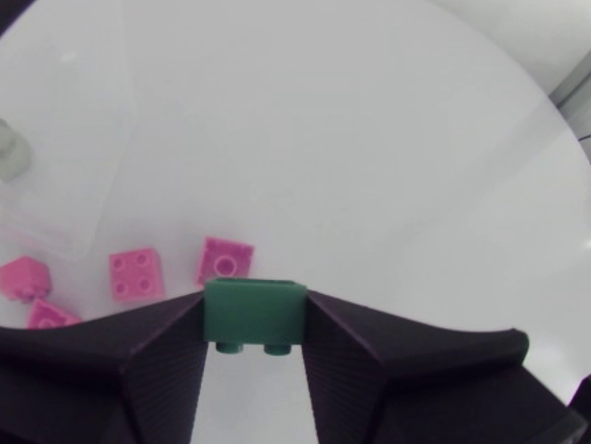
I want to know how far the green brick seen at column 254, row 317 is from the camera. Use m. Format: JSON
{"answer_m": 0.088}
What's the straight distance from point column 285, row 366 over to the green brick seen at column 254, row 317 (m)? Format: JSON
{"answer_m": 0.120}
Determine whether point column 148, row 82 or point column 503, row 141 is closer to the camera. Format: JSON
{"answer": "point column 148, row 82"}
Please tell me the depth of point column 285, row 366 as seen from the camera. Use m. Format: JSON
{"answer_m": 0.188}
How far into the scene is point column 363, row 51, counting from the camera (m)? Format: JSON
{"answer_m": 0.311}
Say the depth of point column 247, row 113. Use m. Format: JSON
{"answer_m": 0.251}
How much distance lies between point column 430, row 19 and point column 503, row 141, point to point (m)? Format: JSON
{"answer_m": 0.231}
How much distance separates the camera from point column 430, row 19 (m)? Format: JSON
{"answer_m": 0.384}
